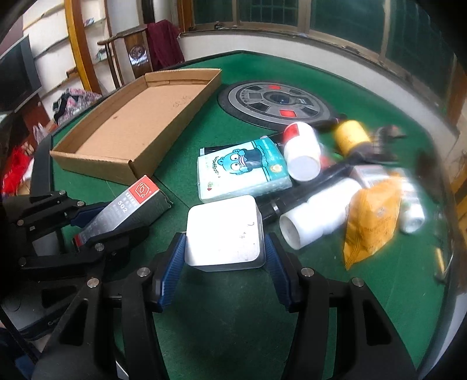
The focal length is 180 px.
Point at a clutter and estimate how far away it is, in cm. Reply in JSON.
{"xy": [253, 168], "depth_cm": 13.7}
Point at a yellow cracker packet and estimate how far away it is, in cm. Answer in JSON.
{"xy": [373, 212], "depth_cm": 8.8}
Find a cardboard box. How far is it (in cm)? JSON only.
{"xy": [122, 140], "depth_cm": 23.7}
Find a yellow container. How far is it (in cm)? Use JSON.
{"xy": [349, 134], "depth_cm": 16.5}
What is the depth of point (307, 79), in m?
0.406
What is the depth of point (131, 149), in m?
0.221
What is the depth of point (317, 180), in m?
0.130
